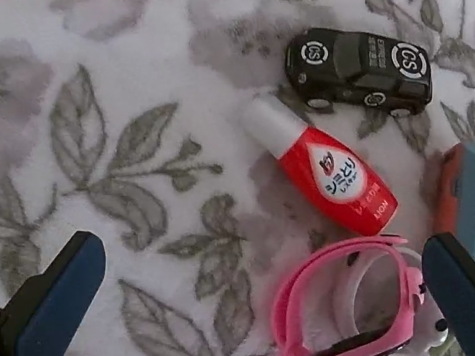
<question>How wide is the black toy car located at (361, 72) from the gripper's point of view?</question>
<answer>3.4 centimetres, roughly.</answer>
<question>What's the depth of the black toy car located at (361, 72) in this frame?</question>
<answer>The depth is 15.7 centimetres.</answer>
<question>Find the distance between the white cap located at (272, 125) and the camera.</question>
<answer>15.3 centimetres.</answer>
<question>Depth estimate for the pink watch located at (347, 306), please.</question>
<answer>The depth is 14.4 centimetres.</answer>
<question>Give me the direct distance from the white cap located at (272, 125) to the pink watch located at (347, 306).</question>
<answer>I get 8.2 centimetres.</answer>
